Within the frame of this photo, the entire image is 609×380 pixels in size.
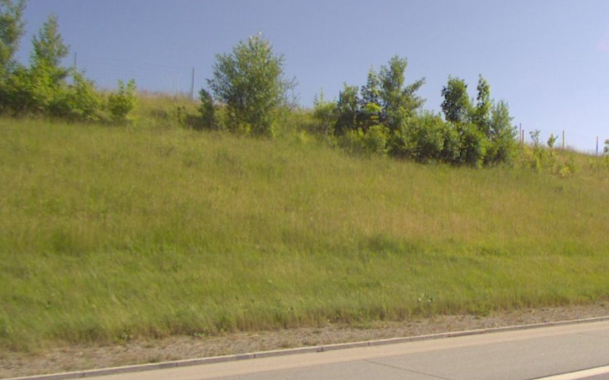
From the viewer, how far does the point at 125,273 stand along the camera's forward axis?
12093 mm

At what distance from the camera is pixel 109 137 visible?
62.0 ft

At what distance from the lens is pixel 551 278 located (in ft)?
56.5

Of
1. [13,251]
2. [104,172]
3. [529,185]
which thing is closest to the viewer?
[13,251]

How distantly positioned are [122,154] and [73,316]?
8.06 metres

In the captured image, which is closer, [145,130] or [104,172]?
[104,172]

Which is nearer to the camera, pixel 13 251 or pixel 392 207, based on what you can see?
pixel 13 251

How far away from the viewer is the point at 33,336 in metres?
9.68

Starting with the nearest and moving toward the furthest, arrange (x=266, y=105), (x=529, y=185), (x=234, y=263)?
1. (x=234, y=263)
2. (x=266, y=105)
3. (x=529, y=185)

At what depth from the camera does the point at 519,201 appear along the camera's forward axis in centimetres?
2425

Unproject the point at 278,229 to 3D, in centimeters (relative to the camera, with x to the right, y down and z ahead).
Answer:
(-55, 88, 1538)

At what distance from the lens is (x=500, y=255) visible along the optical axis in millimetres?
18028

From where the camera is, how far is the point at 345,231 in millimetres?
16254

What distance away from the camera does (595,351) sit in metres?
9.08

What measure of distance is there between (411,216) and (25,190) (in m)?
9.81

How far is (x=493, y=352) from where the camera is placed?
9178 millimetres

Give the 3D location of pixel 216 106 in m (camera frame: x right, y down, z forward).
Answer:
(-2.84, -2.70, 23.45)

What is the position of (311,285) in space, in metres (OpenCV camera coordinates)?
(0.16, 1.82, 13.20)

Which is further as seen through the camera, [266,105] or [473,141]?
[473,141]

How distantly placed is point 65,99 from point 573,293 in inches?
595

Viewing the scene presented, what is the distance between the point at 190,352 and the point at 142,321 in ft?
3.85

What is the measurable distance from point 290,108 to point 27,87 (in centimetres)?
1291

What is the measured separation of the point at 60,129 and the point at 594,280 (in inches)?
592
